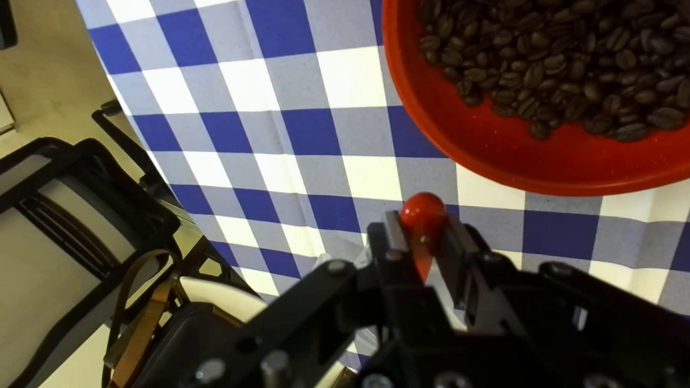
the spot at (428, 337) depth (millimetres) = 86
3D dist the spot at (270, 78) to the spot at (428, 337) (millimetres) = 256
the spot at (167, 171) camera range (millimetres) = 430
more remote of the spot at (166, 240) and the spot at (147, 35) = spot at (166, 240)
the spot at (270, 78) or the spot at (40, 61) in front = spot at (270, 78)
